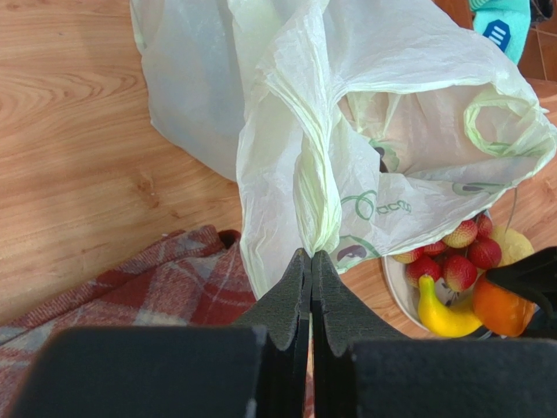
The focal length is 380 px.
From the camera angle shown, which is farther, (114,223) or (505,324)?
(505,324)

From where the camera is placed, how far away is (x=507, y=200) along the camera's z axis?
0.55 metres

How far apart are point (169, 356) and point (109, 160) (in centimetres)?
32.9

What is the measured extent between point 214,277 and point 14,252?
0.15 m

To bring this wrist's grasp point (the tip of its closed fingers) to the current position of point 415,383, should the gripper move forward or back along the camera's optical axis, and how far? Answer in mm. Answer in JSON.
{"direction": "back", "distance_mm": 118}

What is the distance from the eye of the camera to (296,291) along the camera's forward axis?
0.10 m

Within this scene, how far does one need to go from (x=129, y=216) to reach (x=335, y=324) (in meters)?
0.29

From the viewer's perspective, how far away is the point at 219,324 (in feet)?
1.00

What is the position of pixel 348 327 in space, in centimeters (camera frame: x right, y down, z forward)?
(1.5, 2.5, 7.9)

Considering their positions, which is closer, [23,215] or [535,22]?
[23,215]

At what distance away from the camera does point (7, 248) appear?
0.29m

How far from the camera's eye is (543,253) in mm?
353

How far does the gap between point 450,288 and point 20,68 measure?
0.47 metres

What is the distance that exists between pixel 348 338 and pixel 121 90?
1.093 feet

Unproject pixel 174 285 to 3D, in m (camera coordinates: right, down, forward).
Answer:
(-0.082, 0.061, 0.307)

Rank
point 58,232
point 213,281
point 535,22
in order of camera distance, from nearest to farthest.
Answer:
point 213,281
point 58,232
point 535,22

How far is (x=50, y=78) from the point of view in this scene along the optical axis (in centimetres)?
32.0

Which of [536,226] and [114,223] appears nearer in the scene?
[114,223]

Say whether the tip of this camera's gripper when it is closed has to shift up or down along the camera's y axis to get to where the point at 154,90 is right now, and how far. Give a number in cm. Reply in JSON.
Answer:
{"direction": "up", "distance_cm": 11.8}

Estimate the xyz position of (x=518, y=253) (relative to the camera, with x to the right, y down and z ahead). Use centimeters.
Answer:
(29.4, 5.5, 43.3)

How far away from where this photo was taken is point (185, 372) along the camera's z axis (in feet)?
0.11

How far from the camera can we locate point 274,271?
17.0cm

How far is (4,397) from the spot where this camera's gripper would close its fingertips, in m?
0.24

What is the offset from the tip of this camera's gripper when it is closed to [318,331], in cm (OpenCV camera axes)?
(-0.4, 0.7, -6.6)

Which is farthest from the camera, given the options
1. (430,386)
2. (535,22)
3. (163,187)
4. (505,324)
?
(535,22)

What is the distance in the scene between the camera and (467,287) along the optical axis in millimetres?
398

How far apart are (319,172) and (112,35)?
29.2 centimetres
